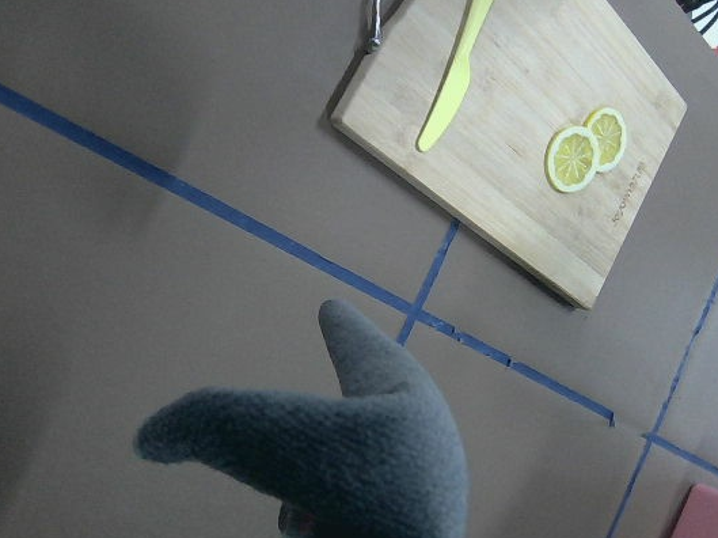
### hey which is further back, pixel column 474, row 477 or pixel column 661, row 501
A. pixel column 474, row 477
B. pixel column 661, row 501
B

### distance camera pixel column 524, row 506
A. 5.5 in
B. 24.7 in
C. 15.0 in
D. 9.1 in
B

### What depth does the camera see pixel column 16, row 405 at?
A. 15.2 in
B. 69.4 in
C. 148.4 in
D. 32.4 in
A

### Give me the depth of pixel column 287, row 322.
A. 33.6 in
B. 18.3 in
B

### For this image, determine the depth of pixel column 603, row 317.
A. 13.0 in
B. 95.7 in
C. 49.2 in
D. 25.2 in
D

